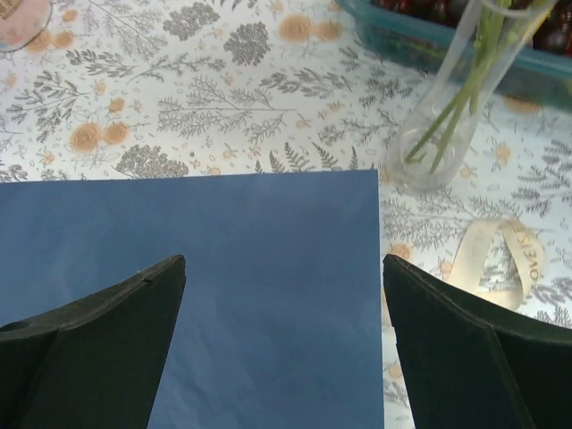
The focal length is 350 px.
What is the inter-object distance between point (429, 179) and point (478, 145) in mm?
70

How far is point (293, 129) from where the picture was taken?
1.270 ft

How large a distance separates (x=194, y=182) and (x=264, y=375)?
0.694ft

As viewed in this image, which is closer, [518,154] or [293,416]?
[293,416]

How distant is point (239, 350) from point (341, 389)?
10.1 centimetres

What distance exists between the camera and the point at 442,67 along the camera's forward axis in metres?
0.21

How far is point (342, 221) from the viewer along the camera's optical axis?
353mm

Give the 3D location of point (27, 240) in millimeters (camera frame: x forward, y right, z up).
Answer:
(400, -299, -26)

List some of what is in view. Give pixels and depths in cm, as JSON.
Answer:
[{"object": "vase", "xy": [446, 117], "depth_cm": 25.9}]

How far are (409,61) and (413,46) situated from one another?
3.4 centimetres

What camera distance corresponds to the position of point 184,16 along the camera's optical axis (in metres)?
0.45

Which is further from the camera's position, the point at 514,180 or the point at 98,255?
the point at 98,255

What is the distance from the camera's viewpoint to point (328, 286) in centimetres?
34.0

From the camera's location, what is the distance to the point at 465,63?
0.20 m

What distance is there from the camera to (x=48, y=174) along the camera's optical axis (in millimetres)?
422

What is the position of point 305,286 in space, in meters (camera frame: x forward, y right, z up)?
(0.343, 0.018, -0.066)

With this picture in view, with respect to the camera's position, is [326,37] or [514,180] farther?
[326,37]

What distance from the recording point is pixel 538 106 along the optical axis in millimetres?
354
